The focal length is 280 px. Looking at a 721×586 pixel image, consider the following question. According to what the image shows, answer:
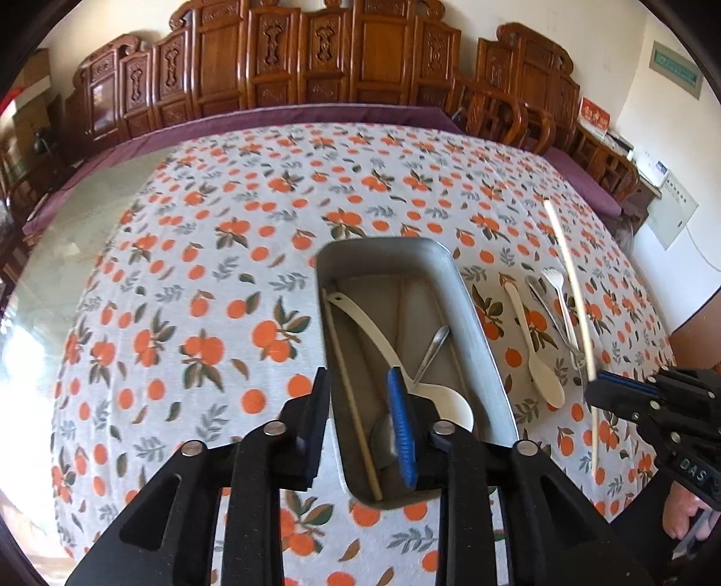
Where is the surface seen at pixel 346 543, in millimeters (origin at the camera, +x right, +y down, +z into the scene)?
(-10, 178, 152)

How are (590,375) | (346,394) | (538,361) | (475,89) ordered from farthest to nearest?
(475,89)
(538,361)
(346,394)
(590,375)

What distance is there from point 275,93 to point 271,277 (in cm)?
111.4

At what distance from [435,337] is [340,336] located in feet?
0.293

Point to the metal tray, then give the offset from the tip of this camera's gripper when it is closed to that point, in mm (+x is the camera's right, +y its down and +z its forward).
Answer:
(469, 316), offset (90, -27, 87)

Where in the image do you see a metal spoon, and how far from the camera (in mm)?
(431,350), 247 mm

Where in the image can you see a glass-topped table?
[81,217]

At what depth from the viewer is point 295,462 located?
0.071 meters

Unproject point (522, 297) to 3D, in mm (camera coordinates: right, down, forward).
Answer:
(196, -11, 295)

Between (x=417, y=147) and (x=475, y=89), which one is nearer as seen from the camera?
(x=417, y=147)

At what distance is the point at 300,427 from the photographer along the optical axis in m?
0.083

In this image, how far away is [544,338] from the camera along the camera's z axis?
266 millimetres

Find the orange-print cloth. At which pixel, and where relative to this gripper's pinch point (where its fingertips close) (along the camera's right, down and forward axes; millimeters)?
[180, 271], offset (-209, -76, 143)

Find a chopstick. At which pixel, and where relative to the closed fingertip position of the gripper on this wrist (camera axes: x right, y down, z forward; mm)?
(352, 397), offset (-6, 37, 82)

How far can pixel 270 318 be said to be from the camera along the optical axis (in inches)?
9.92

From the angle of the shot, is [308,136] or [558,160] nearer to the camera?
[308,136]

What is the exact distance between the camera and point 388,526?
0.162 metres

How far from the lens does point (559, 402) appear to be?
20.4cm

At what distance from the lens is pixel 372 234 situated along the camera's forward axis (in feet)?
1.066

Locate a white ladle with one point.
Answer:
(444, 408)

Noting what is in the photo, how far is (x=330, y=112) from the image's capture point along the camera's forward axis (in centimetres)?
85.9

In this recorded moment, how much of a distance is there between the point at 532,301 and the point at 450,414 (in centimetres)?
19.3

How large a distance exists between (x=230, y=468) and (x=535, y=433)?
25.9 cm
